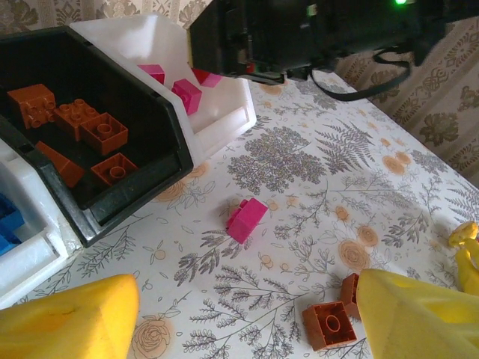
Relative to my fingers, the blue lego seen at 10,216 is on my left.
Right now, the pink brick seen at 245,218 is 6.8 inches from the gripper tips.
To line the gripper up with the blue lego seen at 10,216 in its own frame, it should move 6.6 inches left and 1.6 inches down.
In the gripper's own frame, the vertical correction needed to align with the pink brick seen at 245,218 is 3.0 inches down.
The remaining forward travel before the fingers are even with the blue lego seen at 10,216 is 4.1 inches.
